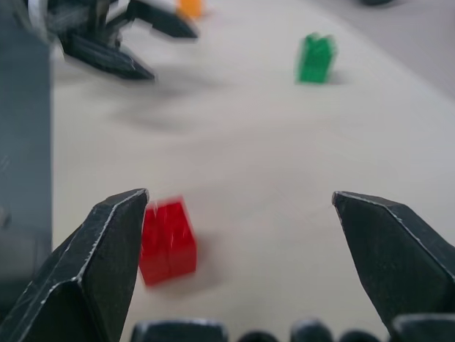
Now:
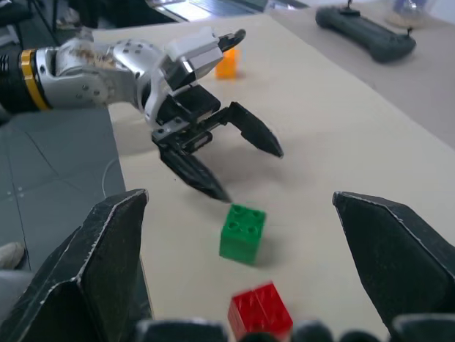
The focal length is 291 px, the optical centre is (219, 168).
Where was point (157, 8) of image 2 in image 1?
out of view
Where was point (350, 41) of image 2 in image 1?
out of view
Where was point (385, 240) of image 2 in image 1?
on the gripper
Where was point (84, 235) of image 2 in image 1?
on the gripper
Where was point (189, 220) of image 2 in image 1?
[113, 149]
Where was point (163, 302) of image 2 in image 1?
[62, 230]
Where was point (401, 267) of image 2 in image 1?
on the gripper
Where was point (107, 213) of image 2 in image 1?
on the gripper
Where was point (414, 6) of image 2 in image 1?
out of view
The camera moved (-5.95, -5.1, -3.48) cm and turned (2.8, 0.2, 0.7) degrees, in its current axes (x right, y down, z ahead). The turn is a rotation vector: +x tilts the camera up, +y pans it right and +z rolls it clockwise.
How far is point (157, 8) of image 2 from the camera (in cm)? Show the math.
In image 1: out of view, so can't triangulate
Estimated depth ≈ 115.9 cm
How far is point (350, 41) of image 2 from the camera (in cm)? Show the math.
In image 1: out of view, so can't triangulate
Estimated depth ≈ 58.6 cm
